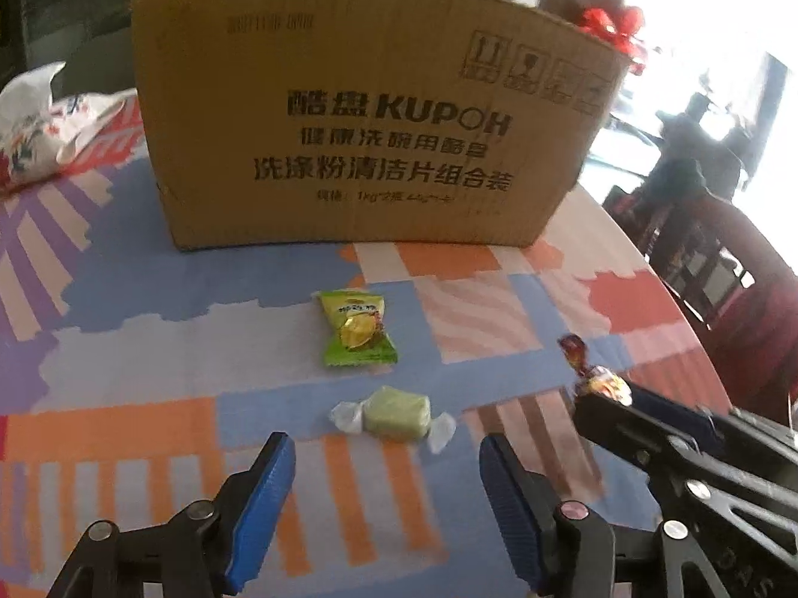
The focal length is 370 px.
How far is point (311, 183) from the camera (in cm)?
16.6
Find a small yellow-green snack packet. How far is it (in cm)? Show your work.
Location: (397, 414)
Opposite edges: (362, 406), (430, 423)
Size in the image = √((430 − 362)² + (423 − 406)²) = 70 px
Real size ≈ 2.8 cm
Distance = focal length × real size / size in the image = 370 × 2.8 / 70 = 14.8 cm
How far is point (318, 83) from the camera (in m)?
0.120
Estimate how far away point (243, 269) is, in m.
0.186
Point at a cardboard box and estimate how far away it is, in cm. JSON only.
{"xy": [307, 103], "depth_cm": 12.8}
